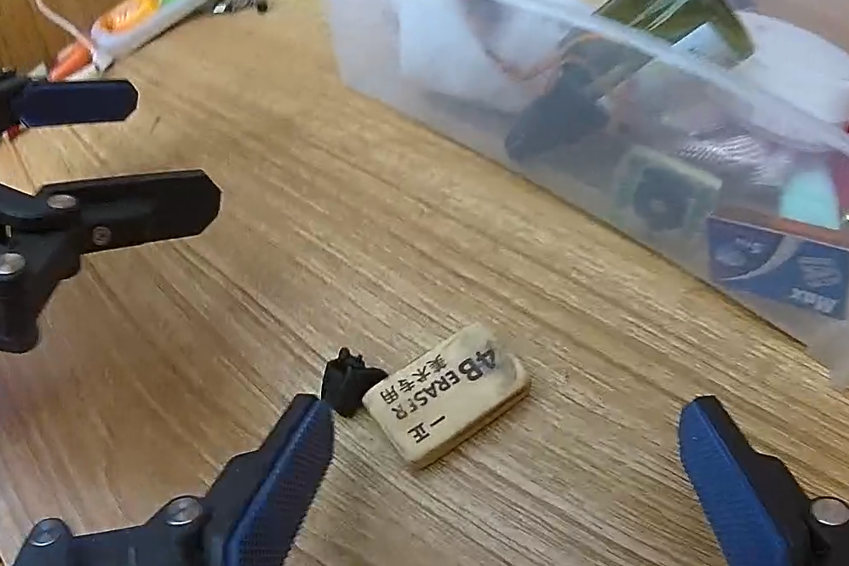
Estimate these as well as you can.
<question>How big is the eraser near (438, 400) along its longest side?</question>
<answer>3.9 cm</answer>
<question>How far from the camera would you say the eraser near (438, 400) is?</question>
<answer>13.1 cm</answer>
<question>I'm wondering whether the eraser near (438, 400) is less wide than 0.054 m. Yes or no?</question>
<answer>yes</answer>
